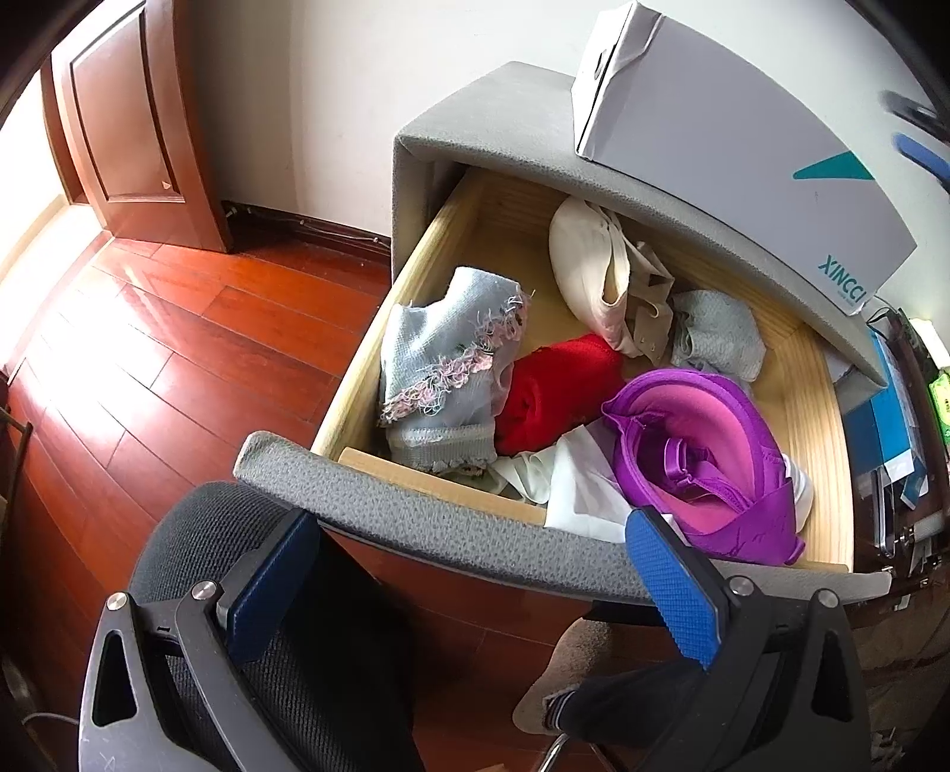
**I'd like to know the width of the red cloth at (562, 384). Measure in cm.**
4.8 cm

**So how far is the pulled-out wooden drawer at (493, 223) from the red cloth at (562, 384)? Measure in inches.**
8.3 in

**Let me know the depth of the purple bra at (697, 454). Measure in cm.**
19.8 cm

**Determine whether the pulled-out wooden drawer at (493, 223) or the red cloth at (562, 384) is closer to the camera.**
The red cloth

